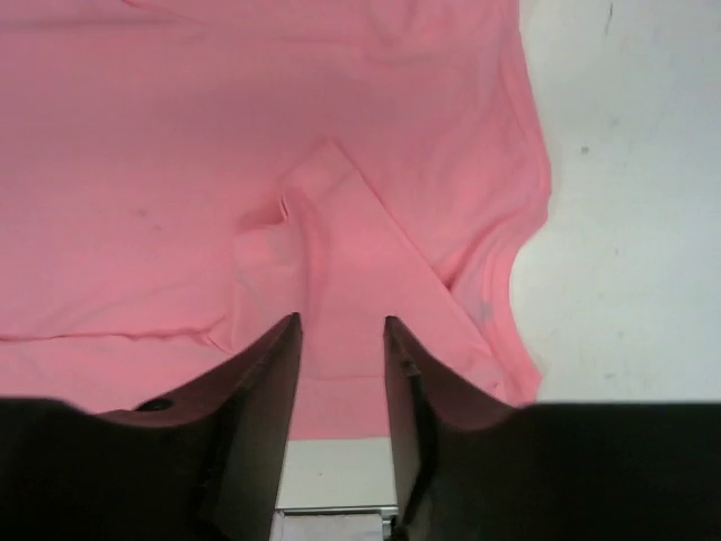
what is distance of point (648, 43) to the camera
It's roughly 0.240 m from the lens.
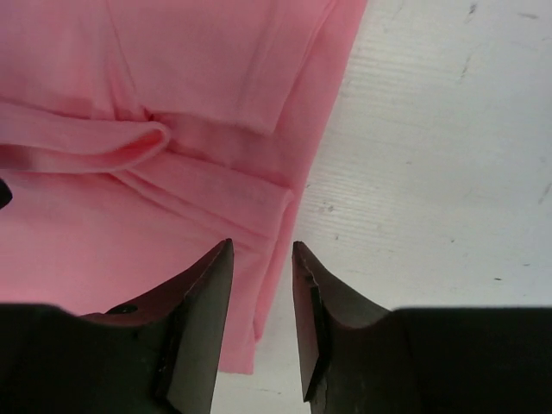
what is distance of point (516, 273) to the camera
It's roughly 0.247 m from the lens.
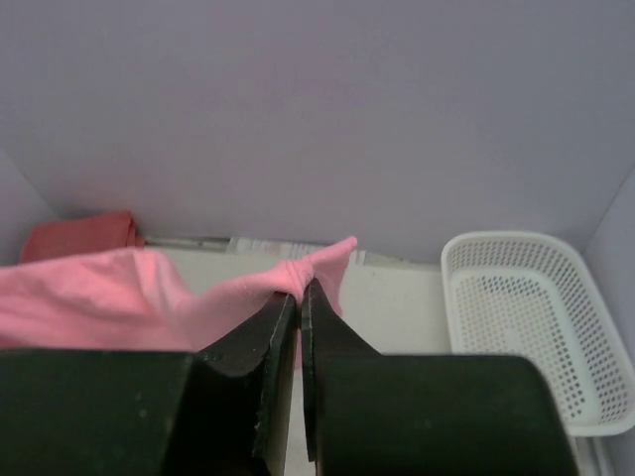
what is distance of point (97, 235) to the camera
It's roughly 0.876 m from the lens.
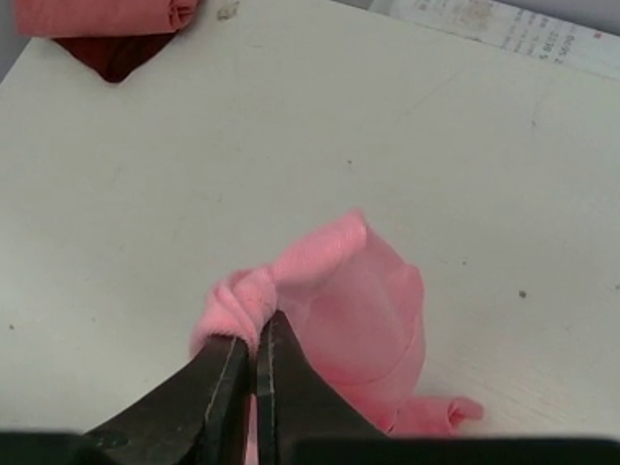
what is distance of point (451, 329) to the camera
It's roughly 0.548 m from the lens.
